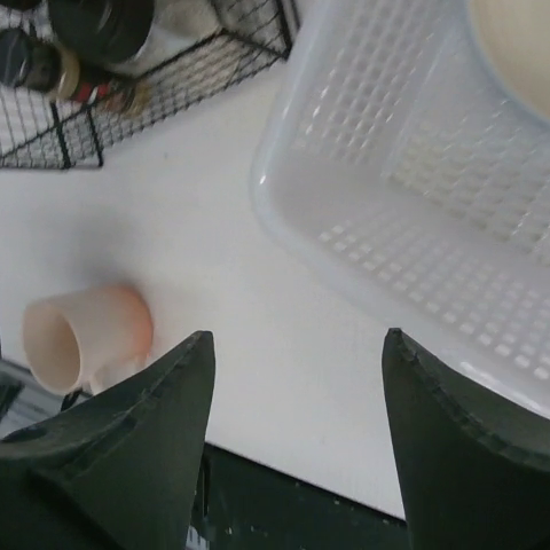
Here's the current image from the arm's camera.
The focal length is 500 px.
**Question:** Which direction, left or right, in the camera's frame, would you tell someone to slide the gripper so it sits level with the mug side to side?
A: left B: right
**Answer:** A

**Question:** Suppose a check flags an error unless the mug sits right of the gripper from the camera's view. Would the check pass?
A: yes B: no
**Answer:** B

